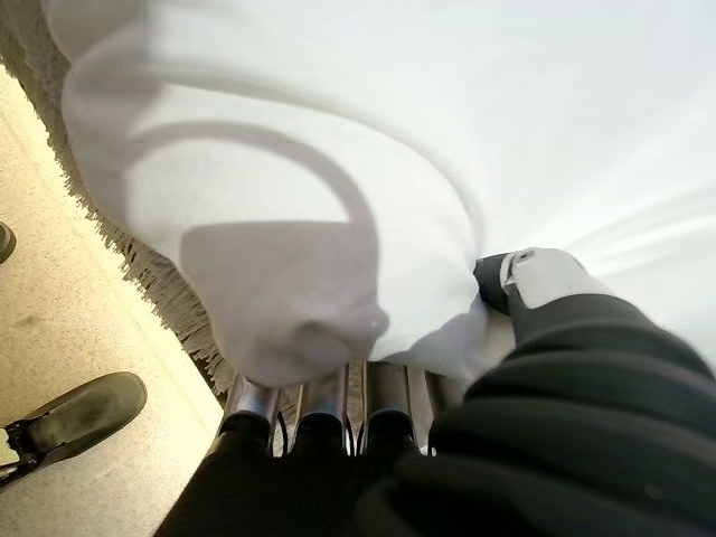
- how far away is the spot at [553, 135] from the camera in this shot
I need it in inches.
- 4.3 inches.
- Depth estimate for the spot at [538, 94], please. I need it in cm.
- 10.4 centimeters.
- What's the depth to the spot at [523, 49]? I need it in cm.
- 10.0 centimeters.
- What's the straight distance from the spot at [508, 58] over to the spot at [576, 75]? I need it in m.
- 0.021 meters.
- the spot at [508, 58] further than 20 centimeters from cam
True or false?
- False.
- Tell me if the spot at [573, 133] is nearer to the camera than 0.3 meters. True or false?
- True.
